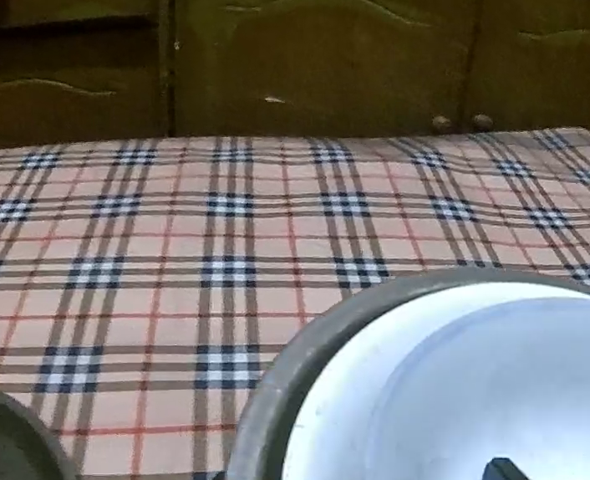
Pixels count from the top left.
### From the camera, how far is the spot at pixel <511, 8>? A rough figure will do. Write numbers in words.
Seventy-two centimetres.

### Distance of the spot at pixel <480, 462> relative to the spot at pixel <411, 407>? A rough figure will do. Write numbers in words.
Three centimetres.

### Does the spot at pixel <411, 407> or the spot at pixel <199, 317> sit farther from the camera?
The spot at pixel <199, 317>.

